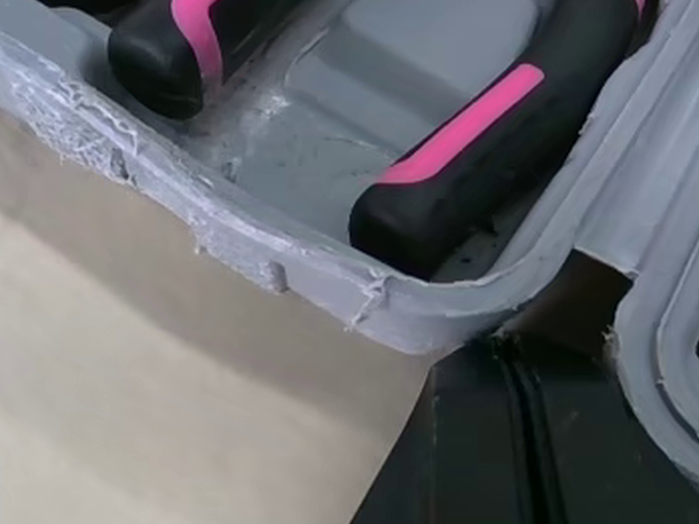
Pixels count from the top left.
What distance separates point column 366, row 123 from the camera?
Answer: 4.5 in.
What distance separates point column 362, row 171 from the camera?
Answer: 4.4 in.
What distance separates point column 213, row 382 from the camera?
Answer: 4.0 in.
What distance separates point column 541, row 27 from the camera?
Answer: 4.7 in.
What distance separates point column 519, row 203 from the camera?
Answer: 3.9 in.
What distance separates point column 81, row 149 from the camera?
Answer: 4.1 in.
